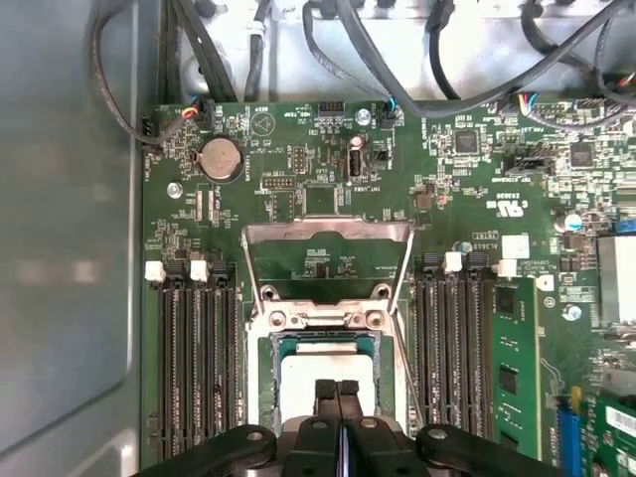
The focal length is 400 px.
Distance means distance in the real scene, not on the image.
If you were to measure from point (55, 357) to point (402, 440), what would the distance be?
0.12 metres

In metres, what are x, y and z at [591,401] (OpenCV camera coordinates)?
(0.121, 0.070, 0.170)

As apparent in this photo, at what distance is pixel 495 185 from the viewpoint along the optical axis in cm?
19.6

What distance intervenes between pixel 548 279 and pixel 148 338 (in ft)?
0.65

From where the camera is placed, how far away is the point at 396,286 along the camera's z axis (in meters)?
0.19

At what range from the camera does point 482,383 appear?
0.19 metres

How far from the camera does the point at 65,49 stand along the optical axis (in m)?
0.14

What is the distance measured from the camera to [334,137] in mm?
198

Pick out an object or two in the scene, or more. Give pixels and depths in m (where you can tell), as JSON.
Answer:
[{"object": "cpu cover", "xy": [327, 234]}, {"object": "thin metal lever", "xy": [399, 342], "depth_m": 0.185}]

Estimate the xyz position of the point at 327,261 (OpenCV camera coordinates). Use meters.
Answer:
(0.006, 0.009, 0.194)

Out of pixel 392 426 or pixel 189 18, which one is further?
pixel 189 18

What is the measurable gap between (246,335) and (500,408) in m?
0.12

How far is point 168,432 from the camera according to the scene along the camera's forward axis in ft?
0.62

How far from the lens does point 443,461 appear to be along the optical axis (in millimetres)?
99

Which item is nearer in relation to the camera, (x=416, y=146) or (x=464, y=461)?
(x=464, y=461)

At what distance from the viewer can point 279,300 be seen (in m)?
0.19

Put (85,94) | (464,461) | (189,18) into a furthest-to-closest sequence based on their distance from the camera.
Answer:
(189,18), (85,94), (464,461)

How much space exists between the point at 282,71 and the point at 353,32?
0.263ft
